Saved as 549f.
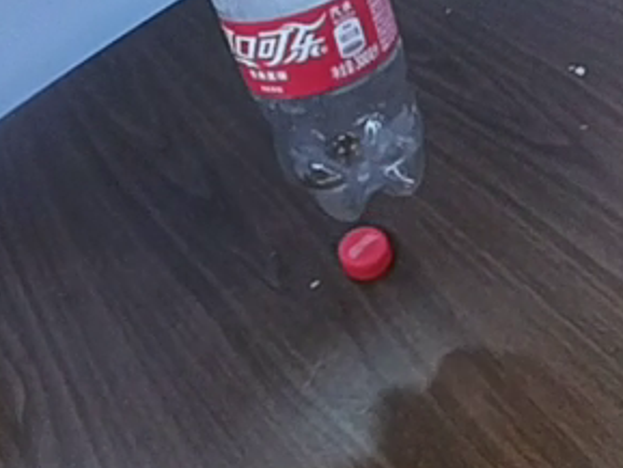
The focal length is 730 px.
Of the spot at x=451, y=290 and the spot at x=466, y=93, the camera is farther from the spot at x=466, y=93.
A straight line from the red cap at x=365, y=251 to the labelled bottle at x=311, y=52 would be 19.3 cm long.
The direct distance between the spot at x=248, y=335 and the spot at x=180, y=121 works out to 21.0 cm.
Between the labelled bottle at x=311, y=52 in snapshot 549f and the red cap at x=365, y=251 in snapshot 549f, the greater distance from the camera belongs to the red cap.
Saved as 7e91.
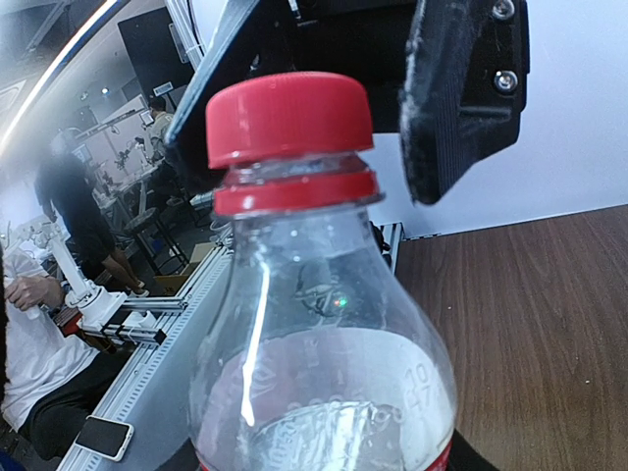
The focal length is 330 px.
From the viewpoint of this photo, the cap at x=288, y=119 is 5.5 cm away.
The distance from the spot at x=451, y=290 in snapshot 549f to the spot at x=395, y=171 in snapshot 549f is 13.5 cm.
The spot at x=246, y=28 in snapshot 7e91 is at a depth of 7.8 cm.
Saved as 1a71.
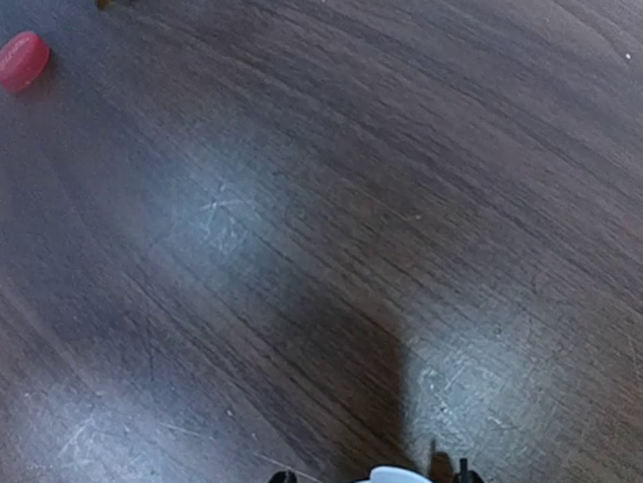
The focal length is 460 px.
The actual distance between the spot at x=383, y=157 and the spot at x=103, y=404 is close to 11.8 cm.
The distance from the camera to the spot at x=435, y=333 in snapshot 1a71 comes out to 12.0 cm.
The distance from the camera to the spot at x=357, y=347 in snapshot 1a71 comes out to 12.3 cm.
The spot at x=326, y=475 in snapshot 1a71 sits 11.3 cm from the camera.
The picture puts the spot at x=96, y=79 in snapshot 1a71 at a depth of 17.6 cm.
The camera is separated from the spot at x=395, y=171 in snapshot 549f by 29.4 cm.
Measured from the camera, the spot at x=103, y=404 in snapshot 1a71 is 12.9 cm away.
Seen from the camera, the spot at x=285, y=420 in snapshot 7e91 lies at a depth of 4.9 cm.
